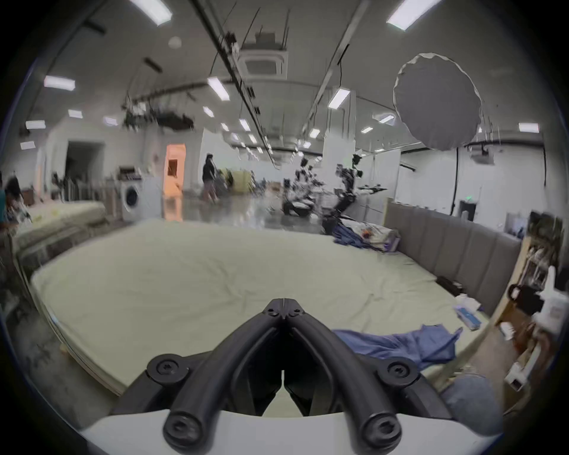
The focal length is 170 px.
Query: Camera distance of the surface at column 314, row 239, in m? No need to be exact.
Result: 1.15
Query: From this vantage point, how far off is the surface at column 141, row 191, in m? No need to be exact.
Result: 2.02
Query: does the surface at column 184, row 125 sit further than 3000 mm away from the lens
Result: yes
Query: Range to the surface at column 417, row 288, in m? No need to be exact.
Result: 0.58
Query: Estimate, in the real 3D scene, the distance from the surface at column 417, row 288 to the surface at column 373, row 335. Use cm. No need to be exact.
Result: 48
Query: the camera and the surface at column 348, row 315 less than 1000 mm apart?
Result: yes
